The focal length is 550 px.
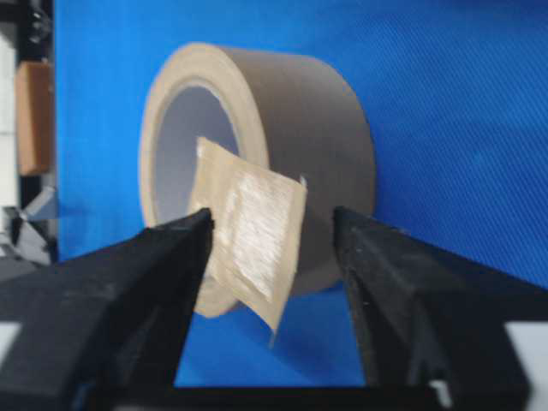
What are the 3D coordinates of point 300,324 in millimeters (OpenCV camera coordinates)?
(16, 56, 249)

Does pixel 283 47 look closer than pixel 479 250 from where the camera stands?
No

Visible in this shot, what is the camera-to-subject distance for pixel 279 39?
0.244 metres

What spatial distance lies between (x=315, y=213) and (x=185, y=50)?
8.2cm

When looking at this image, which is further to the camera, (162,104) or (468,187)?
(162,104)

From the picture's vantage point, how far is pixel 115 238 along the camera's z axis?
416mm

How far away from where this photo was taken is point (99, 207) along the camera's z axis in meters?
0.440

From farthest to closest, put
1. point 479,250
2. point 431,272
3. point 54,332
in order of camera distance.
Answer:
1. point 479,250
2. point 431,272
3. point 54,332

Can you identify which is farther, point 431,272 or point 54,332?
point 431,272

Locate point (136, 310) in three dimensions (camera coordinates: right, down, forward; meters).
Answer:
(-0.020, 0.017, 0.086)

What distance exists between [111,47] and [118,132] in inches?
2.47

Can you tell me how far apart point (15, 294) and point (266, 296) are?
0.100 meters

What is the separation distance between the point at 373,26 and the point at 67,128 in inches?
14.40

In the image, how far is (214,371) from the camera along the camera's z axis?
1.035 ft

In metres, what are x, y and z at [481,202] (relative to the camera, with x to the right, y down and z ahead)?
(0.068, 0.000, 0.170)

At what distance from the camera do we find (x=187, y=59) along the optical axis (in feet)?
0.680

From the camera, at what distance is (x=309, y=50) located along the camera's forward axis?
0.747 feet

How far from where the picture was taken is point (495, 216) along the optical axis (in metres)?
0.166

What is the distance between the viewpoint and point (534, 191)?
0.156 meters

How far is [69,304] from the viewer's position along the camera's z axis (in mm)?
76

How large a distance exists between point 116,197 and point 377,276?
336 millimetres

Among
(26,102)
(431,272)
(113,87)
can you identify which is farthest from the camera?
(26,102)

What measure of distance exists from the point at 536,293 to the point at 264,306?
10.4 cm
